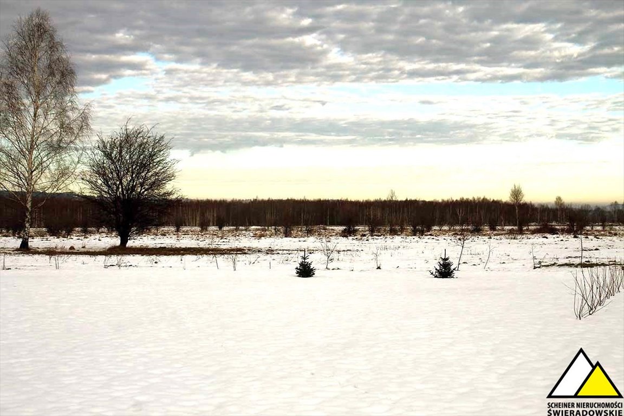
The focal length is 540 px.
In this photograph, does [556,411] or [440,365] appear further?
[440,365]

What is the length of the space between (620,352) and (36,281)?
17.7 m

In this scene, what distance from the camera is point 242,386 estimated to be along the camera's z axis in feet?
24.0

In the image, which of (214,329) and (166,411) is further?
(214,329)

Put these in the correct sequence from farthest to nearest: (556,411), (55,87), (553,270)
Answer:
1. (55,87)
2. (553,270)
3. (556,411)

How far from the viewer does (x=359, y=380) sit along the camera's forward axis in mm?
7559

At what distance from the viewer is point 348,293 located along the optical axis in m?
16.0

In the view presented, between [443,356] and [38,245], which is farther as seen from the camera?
[38,245]

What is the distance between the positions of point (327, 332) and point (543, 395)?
460cm

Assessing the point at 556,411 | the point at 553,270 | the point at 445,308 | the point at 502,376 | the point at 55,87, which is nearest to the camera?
the point at 556,411

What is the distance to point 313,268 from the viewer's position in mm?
20281

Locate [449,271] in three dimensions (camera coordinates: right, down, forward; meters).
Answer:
(5.02, 2.33, 19.80)

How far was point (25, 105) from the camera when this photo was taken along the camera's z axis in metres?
31.9

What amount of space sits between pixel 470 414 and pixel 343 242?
35009 mm

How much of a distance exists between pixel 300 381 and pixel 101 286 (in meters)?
12.2

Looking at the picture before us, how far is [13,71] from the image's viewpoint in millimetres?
31953

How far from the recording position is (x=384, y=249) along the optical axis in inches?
1316

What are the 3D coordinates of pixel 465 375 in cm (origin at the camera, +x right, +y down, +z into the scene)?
(221, 240, 779)

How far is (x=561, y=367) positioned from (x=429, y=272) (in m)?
13.7

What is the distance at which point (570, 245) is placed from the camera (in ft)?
116

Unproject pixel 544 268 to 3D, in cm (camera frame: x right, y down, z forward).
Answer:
(962, 253, 2245)

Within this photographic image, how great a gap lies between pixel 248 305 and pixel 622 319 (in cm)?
869

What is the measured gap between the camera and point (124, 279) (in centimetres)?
1941
